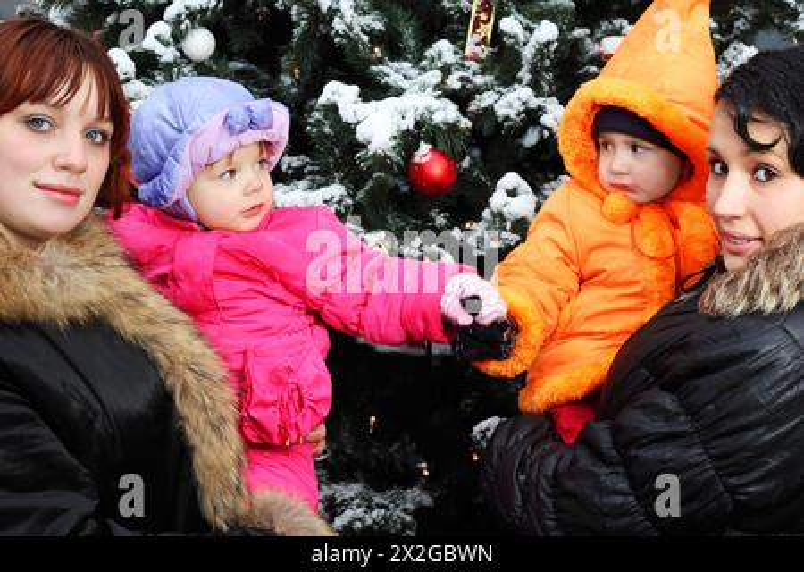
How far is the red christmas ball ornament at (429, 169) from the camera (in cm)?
245.7
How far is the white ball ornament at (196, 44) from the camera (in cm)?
275.2
